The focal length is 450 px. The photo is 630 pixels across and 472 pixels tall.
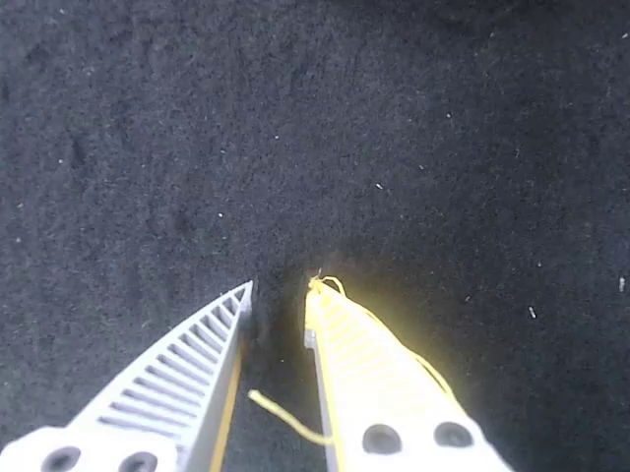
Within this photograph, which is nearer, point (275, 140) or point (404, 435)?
point (404, 435)

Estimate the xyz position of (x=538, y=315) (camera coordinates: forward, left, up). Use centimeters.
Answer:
(13.5, -7.1, -2.6)

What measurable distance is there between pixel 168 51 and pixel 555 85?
0.120m

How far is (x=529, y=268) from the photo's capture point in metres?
0.136

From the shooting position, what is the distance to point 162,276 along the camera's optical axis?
0.136m

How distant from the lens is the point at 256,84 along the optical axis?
0.139 m

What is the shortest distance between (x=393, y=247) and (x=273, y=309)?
0.135ft

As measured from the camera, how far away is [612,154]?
13.8cm

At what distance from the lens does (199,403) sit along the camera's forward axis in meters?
0.084

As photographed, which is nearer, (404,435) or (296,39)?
(404,435)

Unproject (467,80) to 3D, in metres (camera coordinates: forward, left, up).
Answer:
(0.139, -0.051, 0.047)

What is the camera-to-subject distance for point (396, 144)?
138mm

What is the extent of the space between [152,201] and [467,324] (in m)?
0.103

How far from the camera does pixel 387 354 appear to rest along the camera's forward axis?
0.092 meters

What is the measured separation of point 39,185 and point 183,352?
80 millimetres

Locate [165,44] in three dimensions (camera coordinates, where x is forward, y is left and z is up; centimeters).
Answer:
(14.0, 4.3, 5.8)

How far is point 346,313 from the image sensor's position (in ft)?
0.355

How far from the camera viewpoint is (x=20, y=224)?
0.138 meters

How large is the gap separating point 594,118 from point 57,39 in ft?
0.553

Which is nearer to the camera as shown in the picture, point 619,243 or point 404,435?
point 404,435

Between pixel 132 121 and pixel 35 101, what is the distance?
0.031 m
